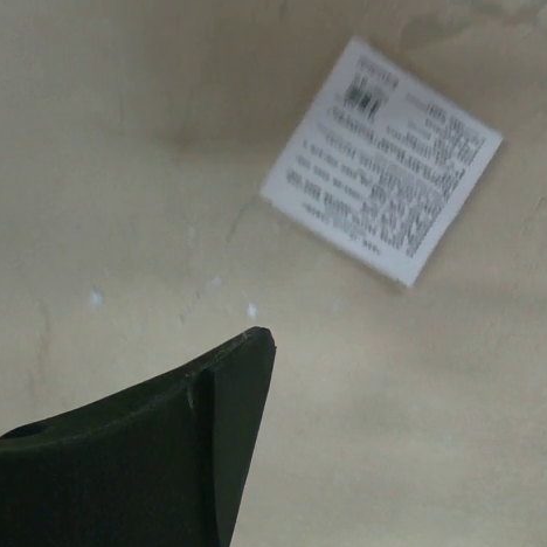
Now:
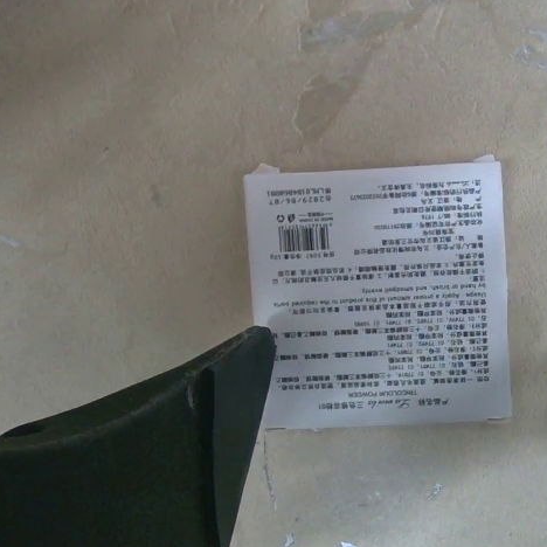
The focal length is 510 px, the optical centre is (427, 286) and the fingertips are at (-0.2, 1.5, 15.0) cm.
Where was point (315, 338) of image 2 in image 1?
[328, 162]
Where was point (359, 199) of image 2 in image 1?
[411, 100]
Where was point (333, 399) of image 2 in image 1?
[314, 204]
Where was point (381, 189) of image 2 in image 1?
[428, 104]
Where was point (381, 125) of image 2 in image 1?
[451, 68]
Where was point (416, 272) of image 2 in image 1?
[414, 166]
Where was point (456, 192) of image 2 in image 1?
[468, 137]
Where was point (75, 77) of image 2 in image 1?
out of view
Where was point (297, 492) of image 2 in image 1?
[243, 253]
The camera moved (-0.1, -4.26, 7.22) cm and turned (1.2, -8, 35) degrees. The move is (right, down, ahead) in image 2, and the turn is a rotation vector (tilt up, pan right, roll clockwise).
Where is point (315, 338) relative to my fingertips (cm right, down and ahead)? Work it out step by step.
In image 1: (328, 162)
Lens distortion: small
Corrected for the turn = (328, 162) rotated by (-1.2, 8, -35) degrees = (348, 232)
Parallax in y = 232 − 338 = -106 px
Pixels from centre = 232 − 286 = -54 px
Depth = (focal length × move down − pixels from centre × move ahead) ÷ parallax = (510 × (-4.26) − (-54) × 7.22) ÷ (-106) = (-2172.6 − (-389.88)) ÷ (-106) = -1782.72 ÷ (-106) = 16.8 cm
Right of the camera = (x − centre x) × depth ÷ focal length = (315 − 427) × 16.8 ÷ 510 = -3.7 cm
Down from the camera = (y − centre y) × depth ÷ focal length = (338 − 286) × 16.8 ÷ 510 = 1.7 cm
From the fingertips = (right, down, depth) − fingertips = (-3.7, 1.7, 16.8) − (-0.2, 1.5, 15.0) = (-3.5, 0.2, 1.8) cm
If I closed now, would that point be between the fingertips? maybe
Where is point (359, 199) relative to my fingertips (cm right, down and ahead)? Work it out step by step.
In image 1: (411, 100)
Lens distortion: small
Corrected for the turn = (411, 100) rotated by (-1.2, 8, -35) degrees = (379, 134)
Parallax in y = 134 − 199 = -65 px
Pixels from centre = 134 − 286 = -152 px
Depth = (focal length × move down − pixels from centre × move ahead) ÷ parallax = (510 × (-4.26) − (-152) × 7.22) ÷ (-65) = (-2172.6 − (-1097.44)) ÷ (-65) = -1075.16 ÷ (-65) = 16.5 cm
Right of the camera = (x − centre x) × depth ÷ focal length = (359 − 427) × 16.5 ÷ 510 = -2.2 cm
Down from the camera = (y − centre y) × depth ÷ focal length = (199 − 286) × 16.5 ÷ 510 = -2.8 cm
From the fingertips = (right, down, depth) − fingertips = (-2.2, -2.8, 16.5) − (-0.2, 1.5, 15.0) = (-2.0, -4.3, 1.5) cm
If I closed now, would that point be between the fingertips? no
